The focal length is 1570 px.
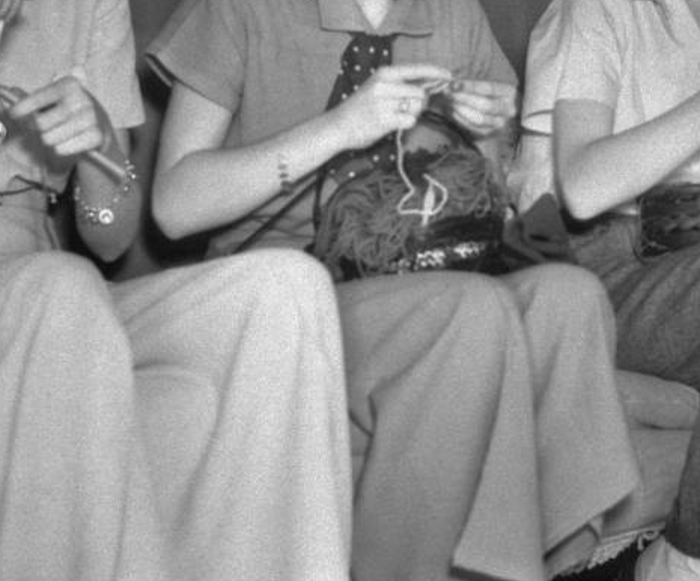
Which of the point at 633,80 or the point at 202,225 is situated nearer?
the point at 202,225

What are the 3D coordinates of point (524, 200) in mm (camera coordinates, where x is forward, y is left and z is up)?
(2634, -293, 151)

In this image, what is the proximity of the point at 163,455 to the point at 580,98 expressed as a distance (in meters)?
1.02

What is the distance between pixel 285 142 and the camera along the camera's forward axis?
2162mm

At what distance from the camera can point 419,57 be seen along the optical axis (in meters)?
2.52

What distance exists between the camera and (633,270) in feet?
8.07

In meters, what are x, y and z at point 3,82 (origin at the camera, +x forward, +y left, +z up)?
(2.32, 0.51, 0.31)

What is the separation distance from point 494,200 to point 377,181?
17cm

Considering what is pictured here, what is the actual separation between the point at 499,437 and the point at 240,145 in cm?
68

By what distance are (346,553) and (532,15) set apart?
1638 millimetres

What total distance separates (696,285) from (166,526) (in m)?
0.87

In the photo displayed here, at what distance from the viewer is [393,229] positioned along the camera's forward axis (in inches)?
83.5

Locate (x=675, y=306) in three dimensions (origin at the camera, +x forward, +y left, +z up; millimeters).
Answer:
(2309, -478, -23)

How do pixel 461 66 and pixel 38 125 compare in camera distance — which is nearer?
pixel 38 125

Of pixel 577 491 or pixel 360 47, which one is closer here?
pixel 577 491

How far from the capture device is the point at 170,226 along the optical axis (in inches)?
88.9

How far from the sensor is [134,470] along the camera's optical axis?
1.79m

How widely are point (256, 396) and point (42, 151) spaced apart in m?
0.67

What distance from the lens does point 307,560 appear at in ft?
6.13

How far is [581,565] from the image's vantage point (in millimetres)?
2220

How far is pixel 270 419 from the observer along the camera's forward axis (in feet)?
6.14
